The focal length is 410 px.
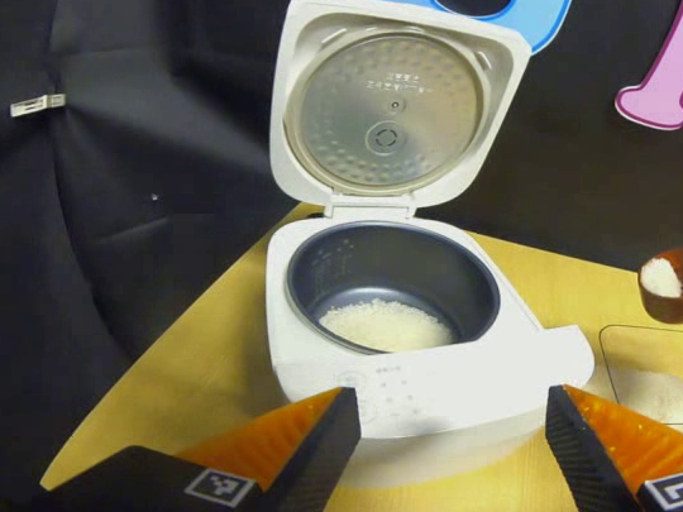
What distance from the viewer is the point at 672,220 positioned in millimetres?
518

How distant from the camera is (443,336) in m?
0.452

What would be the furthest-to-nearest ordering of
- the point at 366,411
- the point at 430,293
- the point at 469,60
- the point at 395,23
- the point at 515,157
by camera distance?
the point at 515,157
the point at 430,293
the point at 469,60
the point at 395,23
the point at 366,411

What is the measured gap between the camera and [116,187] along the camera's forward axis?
671 millimetres

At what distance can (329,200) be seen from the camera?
1.464 feet

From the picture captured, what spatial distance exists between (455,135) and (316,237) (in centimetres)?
19.3

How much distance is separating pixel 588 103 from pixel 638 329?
421mm

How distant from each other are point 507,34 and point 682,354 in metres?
0.599

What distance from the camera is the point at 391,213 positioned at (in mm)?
471

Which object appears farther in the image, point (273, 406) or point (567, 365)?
point (273, 406)

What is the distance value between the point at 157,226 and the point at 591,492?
82.6 cm

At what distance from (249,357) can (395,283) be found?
0.671 feet

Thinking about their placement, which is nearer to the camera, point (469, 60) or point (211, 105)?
point (469, 60)

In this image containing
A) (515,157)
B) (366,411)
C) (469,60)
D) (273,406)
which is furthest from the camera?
(515,157)

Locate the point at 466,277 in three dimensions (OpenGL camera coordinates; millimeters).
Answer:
(134, -28, -425)

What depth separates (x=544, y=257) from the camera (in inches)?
27.07

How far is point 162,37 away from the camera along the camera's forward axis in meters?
0.552

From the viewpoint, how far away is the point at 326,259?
0.452 metres

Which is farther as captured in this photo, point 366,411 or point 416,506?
point 416,506

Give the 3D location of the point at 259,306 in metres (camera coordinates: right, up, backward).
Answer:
(-0.111, -0.076, -0.532)

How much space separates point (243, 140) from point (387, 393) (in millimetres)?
611

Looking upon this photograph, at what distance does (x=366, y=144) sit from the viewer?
408 millimetres

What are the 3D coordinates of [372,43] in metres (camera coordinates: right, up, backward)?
(0.017, 0.213, -0.317)
